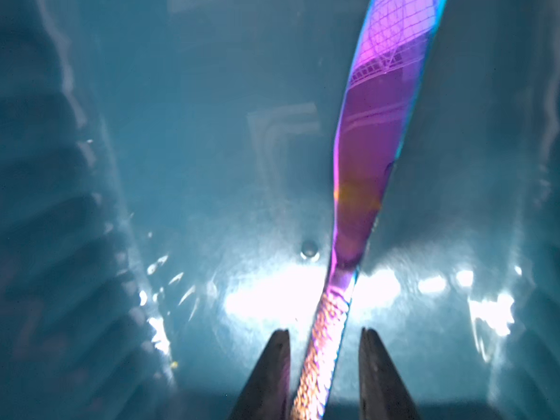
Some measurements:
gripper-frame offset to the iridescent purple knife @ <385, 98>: 16 mm right, 65 mm up and 16 mm forward
